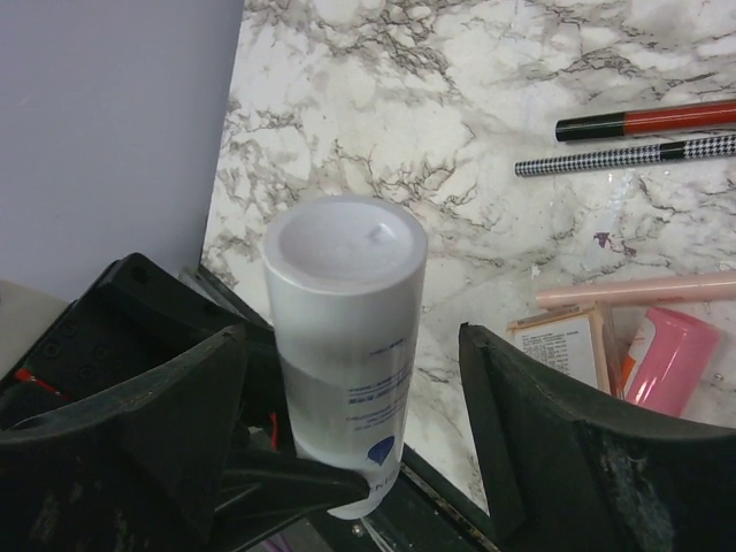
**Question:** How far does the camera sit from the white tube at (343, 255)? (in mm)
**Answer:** About 117 mm.

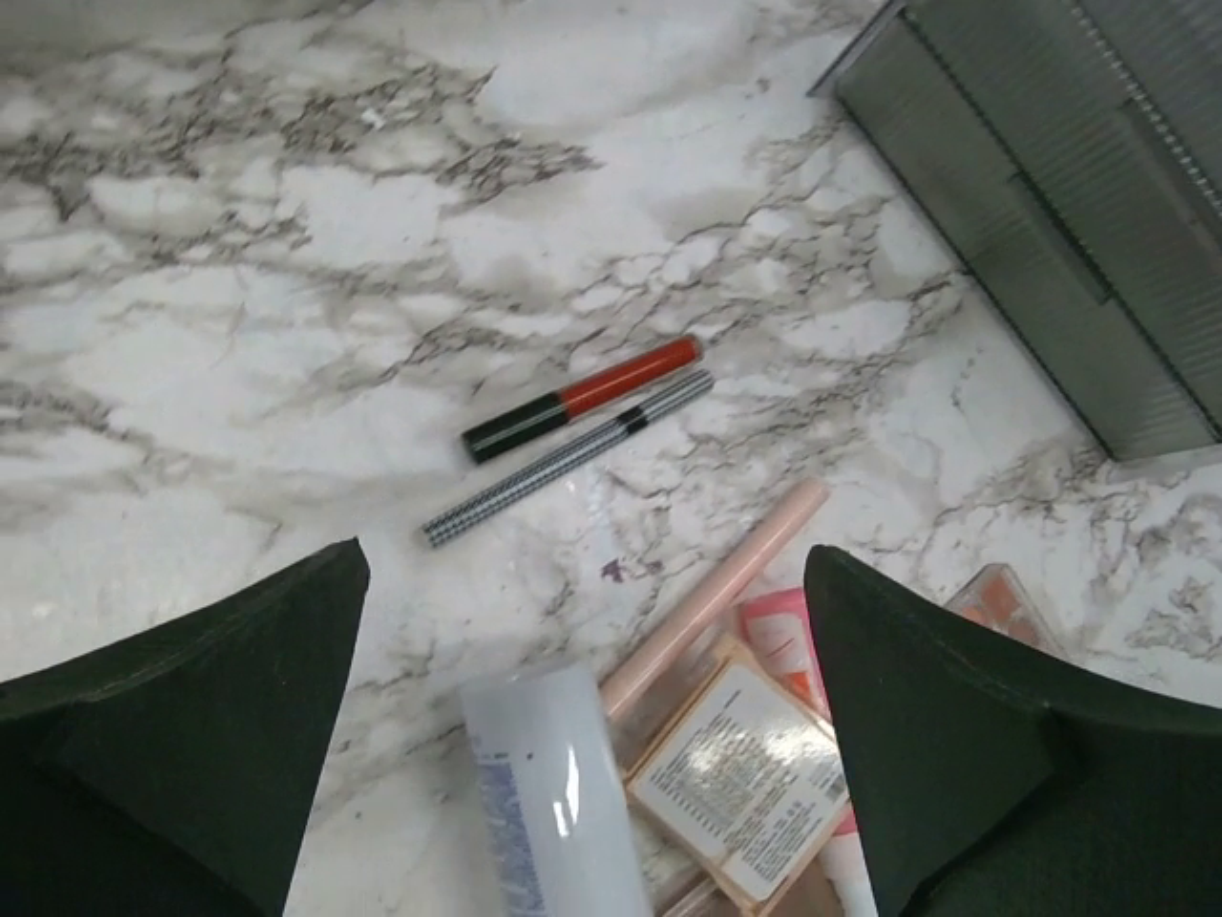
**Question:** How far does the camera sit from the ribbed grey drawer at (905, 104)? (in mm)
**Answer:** About 338 mm.

